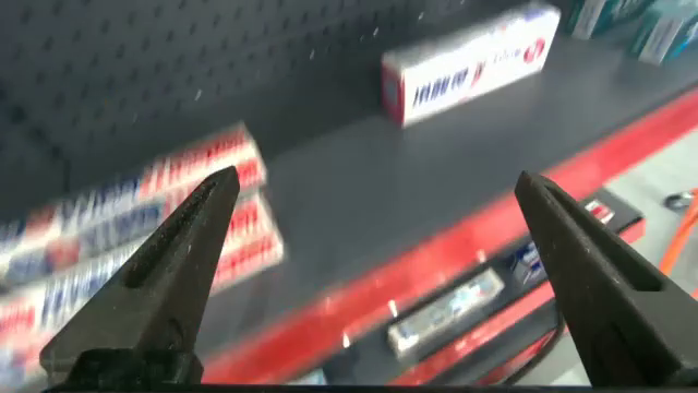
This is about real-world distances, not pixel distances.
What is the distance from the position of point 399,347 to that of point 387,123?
0.402 m

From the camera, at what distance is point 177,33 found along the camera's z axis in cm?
35.8

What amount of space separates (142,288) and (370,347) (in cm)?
61.9

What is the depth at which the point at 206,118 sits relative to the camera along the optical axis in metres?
0.402

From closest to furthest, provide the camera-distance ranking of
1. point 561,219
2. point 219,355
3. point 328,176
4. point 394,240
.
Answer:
point 561,219, point 219,355, point 394,240, point 328,176

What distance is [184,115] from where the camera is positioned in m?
0.407

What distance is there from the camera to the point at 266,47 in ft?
1.356

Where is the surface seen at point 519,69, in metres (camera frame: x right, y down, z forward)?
(0.189, -0.145, 0.393)

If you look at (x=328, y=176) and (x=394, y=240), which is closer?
(x=394, y=240)

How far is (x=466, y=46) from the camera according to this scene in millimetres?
345

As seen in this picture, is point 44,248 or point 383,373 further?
point 383,373

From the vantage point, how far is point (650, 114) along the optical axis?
35.7cm

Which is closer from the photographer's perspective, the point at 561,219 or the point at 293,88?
the point at 561,219

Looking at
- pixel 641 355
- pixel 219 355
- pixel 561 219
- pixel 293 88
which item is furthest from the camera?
pixel 293 88

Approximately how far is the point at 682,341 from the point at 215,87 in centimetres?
43.8

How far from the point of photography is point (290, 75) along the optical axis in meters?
0.440

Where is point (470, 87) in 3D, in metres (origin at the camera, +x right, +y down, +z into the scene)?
(0.129, -0.118, 0.375)

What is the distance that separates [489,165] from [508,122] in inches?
2.66

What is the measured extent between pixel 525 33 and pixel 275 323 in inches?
14.30

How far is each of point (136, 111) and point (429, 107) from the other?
0.315 m

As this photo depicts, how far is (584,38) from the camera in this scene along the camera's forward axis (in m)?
0.444

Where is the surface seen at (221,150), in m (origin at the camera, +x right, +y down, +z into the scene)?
(-0.106, -0.042, 0.299)

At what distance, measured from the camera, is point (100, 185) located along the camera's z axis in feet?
1.160
